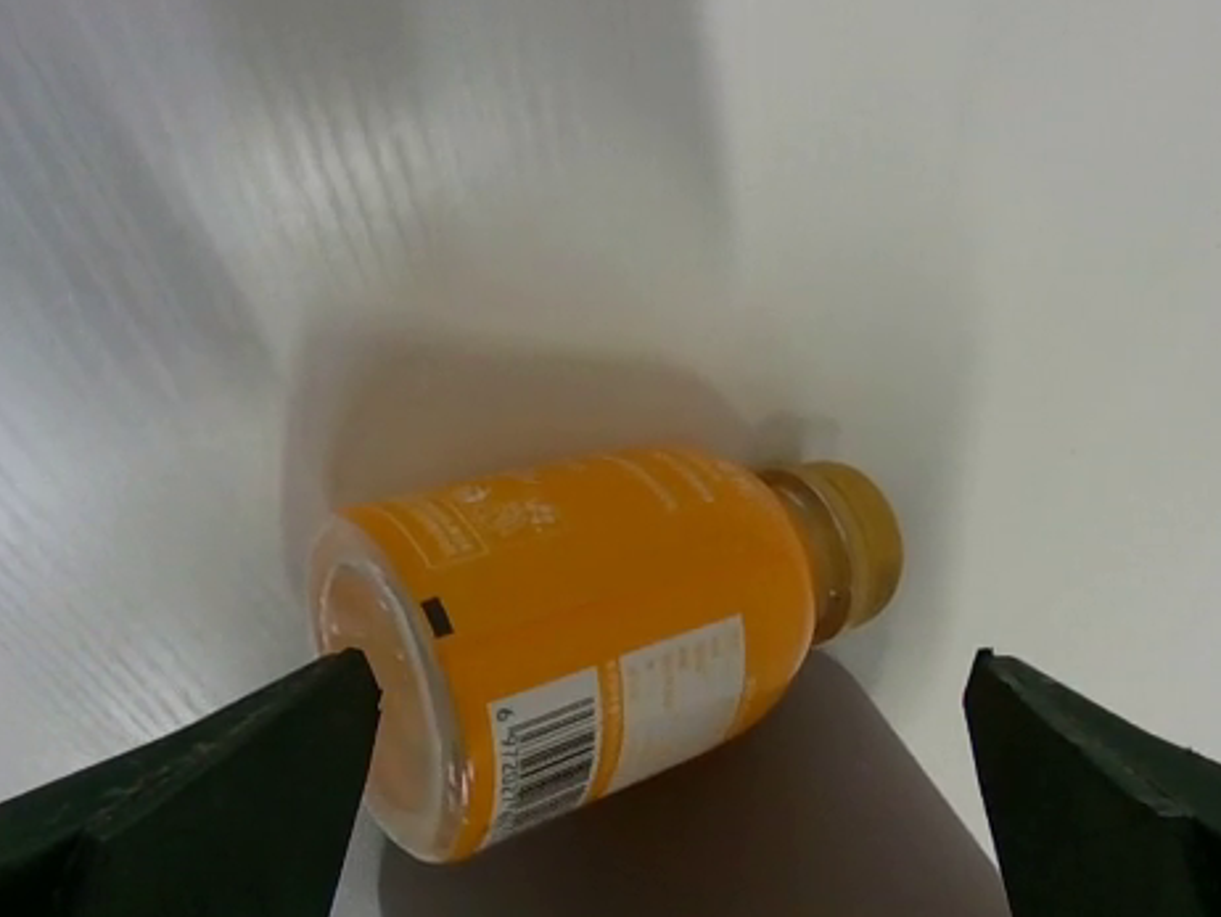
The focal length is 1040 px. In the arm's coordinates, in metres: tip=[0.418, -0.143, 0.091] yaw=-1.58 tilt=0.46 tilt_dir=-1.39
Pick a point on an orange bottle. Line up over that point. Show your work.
Orange bottle: pixel (572, 624)
Where the gripper would land: (570, 511)
Error right in the image ~ -0.007 m
Error up in the image ~ -0.009 m
Image right, in the arm's axes = (cos(yaw), sin(yaw)) = (cos(-1.58), sin(-1.58)) = (-0.009, -1.000)
Image up, in the arm's axes = (-sin(yaw), cos(yaw)) = (1.000, -0.009)
Move = error right * image right + error up * image up = -0.007 * (-0.009, -1.000) + (-0.009) * (1.000, -0.009) = (-0.009, 0.007) m
Goal = tip + move = (0.418, -0.143) + (-0.009, 0.007) = (0.409, -0.136) m
Length of the move = sqrt((-0.009)**2 + 0.007**2) = 0.011 m
Lined up to begin with (within 0.02 m)? 0.011 < 0.02, so yes
